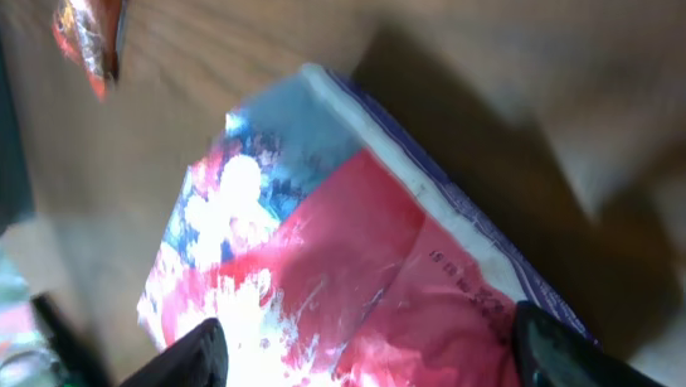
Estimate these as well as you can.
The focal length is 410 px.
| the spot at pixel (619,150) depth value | 9.5cm |
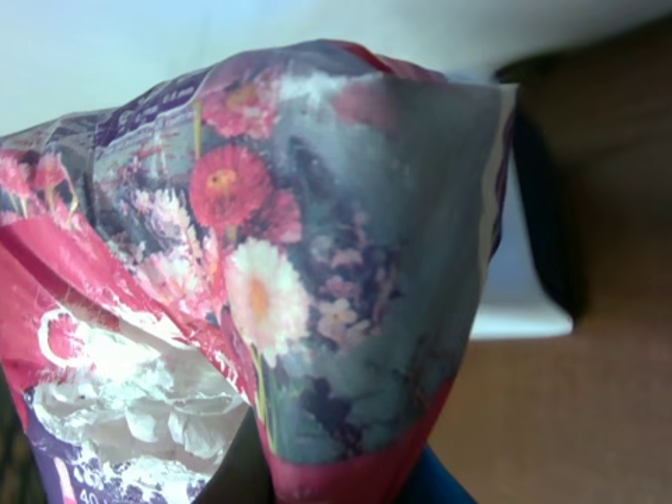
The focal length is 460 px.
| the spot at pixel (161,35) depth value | 31.7cm |
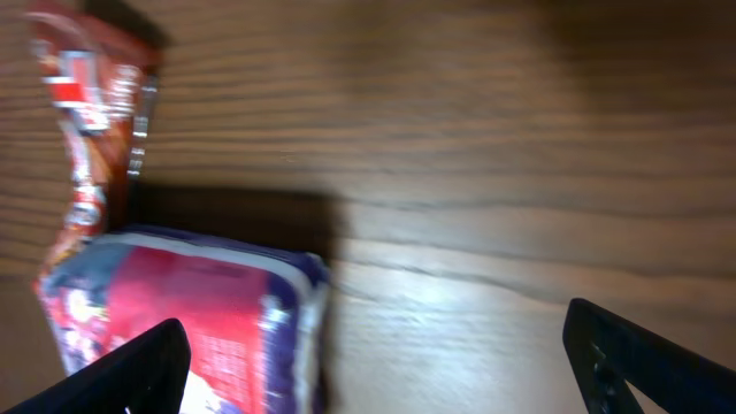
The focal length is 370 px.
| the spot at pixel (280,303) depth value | 14.7cm |
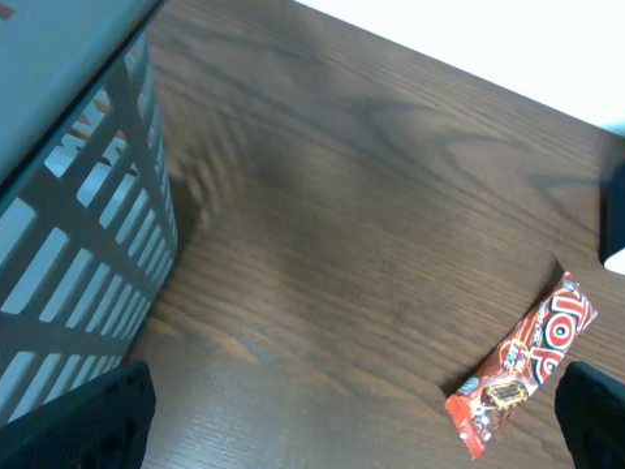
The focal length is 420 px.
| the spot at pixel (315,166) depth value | 38.5cm |
